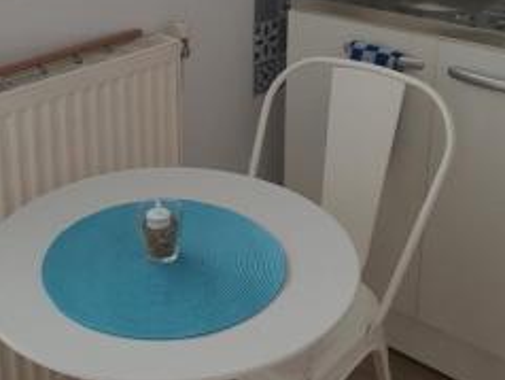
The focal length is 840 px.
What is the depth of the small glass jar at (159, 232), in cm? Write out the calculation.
Endpoints: (159, 200), (161, 263)
True size ≈ 10.2 cm
Size in pixels = √((161 − 159)² + (263 − 200)²) = 63 px
Depth = focal length × true size / size in pixels = 840 × 10.2 / 63 = 136.0 cm
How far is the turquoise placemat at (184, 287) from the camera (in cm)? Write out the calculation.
Endpoints: (42, 270), (287, 270)
True size ≈ 38.9 cm
Size in pixels = 287 − 42 = 245 px
Depth = focal length × true size / size in pixels = 840 × 38.9 / 245 = 133.4 cm
